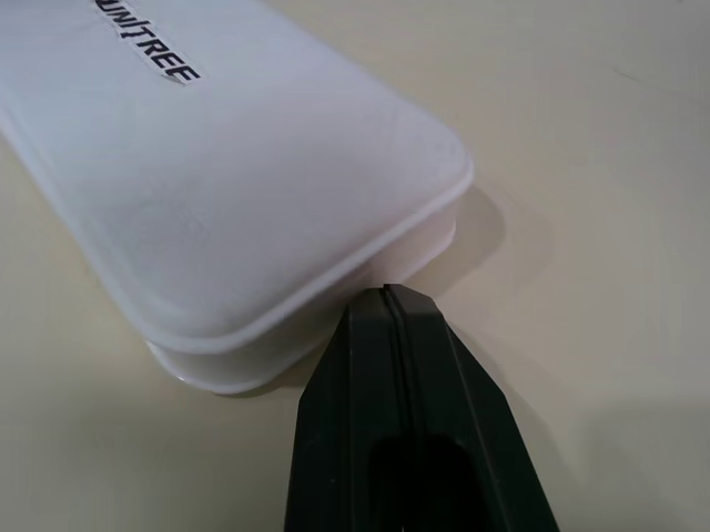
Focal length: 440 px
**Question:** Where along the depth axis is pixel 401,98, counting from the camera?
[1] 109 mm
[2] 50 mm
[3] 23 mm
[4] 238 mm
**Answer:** [1]

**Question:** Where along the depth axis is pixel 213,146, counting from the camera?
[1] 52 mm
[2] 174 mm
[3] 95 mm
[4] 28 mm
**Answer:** [3]

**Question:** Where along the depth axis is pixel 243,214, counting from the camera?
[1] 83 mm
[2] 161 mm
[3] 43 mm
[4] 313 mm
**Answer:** [1]

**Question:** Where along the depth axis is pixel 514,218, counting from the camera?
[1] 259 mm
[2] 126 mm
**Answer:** [2]

